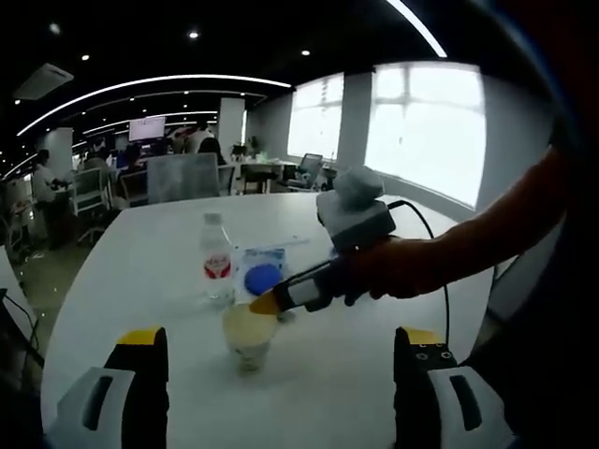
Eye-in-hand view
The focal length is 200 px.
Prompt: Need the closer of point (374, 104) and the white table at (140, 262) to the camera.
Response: white table at (140, 262)

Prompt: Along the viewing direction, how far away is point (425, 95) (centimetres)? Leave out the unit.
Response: 148.7

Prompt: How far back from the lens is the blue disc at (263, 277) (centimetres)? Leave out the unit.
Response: 41.7

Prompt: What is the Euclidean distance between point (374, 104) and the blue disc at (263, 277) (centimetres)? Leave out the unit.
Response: 297.3

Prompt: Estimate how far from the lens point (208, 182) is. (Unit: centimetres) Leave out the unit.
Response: 114.6

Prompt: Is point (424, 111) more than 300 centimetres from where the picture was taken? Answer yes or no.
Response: No.

